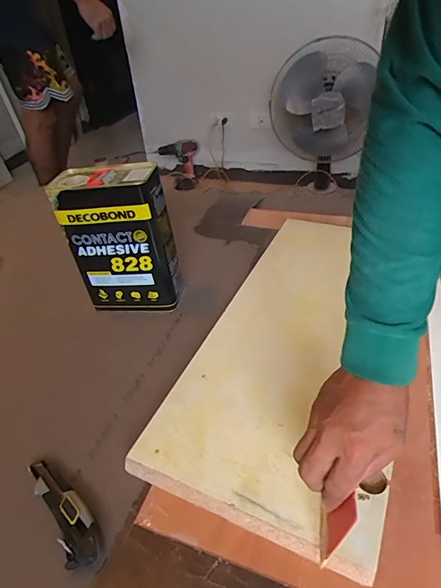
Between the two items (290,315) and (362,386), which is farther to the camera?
(290,315)

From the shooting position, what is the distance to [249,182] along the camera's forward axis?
5.883 feet

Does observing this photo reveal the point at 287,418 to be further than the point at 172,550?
Yes

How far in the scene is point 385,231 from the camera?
339 millimetres

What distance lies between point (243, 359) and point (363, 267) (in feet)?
0.946

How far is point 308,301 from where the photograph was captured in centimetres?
69.0

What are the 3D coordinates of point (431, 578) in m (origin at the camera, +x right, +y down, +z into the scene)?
(0.204, 0.276, 0.390)

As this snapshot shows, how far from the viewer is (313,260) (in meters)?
0.787

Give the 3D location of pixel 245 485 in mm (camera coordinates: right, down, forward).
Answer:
(29, 218, 457)

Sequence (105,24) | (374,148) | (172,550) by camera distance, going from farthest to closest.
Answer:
(105,24) → (172,550) → (374,148)

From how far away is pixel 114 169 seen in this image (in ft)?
2.108

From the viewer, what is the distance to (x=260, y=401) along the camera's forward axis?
547mm

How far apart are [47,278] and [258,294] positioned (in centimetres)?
42.5

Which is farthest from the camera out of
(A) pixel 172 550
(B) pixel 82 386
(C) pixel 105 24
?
(C) pixel 105 24

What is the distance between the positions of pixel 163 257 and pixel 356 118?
1.034 metres

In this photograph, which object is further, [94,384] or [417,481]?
[94,384]

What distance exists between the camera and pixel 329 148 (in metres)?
1.471

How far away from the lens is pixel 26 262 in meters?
0.868

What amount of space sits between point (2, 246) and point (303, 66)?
1073 mm

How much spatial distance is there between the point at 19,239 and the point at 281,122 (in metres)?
0.945

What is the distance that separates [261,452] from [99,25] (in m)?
1.233

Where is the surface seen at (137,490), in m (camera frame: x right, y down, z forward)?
(-0.099, 0.235, 0.479)

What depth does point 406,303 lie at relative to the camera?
352 millimetres
